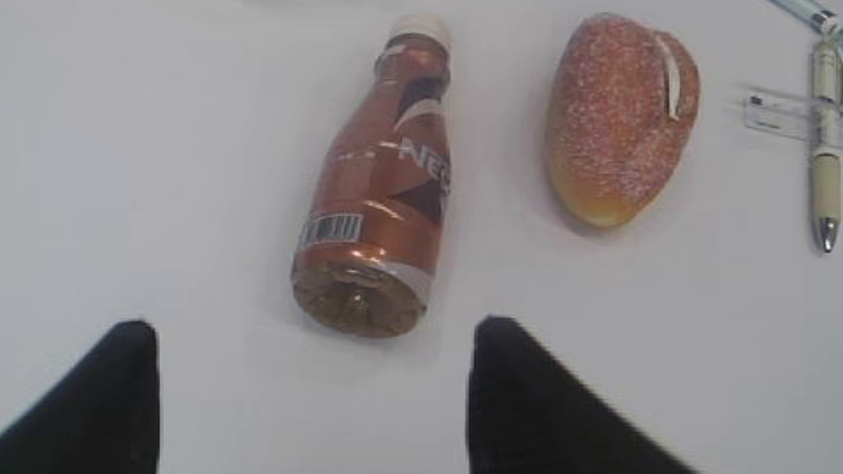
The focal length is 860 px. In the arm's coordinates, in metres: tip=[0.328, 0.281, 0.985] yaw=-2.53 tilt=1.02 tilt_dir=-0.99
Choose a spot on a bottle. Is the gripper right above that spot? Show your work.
Bottle: at (378, 206)
Going straight down, the gripper lands: below the picture
Offset right in the picture ≈ 0.037 m
Offset up in the picture ≈ 0.145 m
Picture right, in the arm's axes = (cos(yaw), sin(yaw)) = (cos(-2.53), sin(-2.53)) = (-0.819, -0.574)
Picture up, in the arm's axes = (-sin(yaw), cos(yaw)) = (0.574, -0.819)
Move = offset right × picture right + offset up × picture up = 0.037 × (-0.819, -0.574) + 0.145 × (0.574, -0.819) = (0.053, -0.140) m
Goal = tip + move = (0.328, 0.281) + (0.053, -0.140) = (0.381, 0.141) m
Length of the move = √(0.053² + (-0.140)²) = 0.150 m
Lined up (within 0.02 m)? 0.150 ≥ 0.02, so no
